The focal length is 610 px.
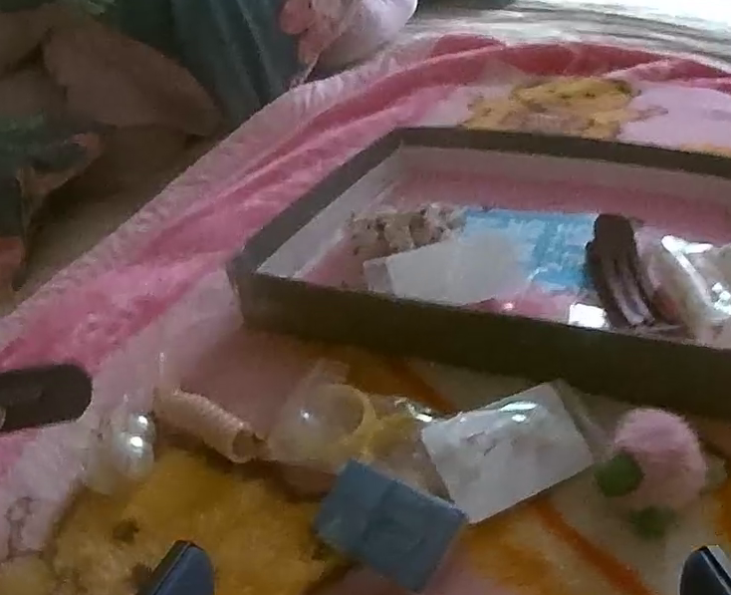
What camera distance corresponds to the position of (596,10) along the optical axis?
1.085 metres

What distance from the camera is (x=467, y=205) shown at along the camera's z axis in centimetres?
43.0

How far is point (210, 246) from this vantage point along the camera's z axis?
461 mm

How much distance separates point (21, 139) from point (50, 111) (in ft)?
0.382

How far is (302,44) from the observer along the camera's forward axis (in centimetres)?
64.0

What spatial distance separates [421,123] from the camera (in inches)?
23.42

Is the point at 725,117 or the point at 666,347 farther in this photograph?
the point at 725,117

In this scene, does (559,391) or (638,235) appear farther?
(638,235)

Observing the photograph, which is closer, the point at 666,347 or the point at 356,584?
the point at 356,584

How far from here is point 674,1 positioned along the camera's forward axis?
4.068 feet

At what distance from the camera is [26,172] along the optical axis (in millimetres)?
493

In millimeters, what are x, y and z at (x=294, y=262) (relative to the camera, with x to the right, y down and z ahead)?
(-46, -23, 392)

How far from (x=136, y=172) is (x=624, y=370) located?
23.57 inches

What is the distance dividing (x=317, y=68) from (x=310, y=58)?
0.147m

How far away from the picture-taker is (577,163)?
0.431 m

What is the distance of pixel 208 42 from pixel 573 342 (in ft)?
1.596

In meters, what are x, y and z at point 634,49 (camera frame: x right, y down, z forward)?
(0.329, -0.329, 0.683)

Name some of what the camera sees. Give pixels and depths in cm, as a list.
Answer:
- pink pompom [657, 469]: 18.4 cm
- little blue box [390, 526]: 18.4 cm
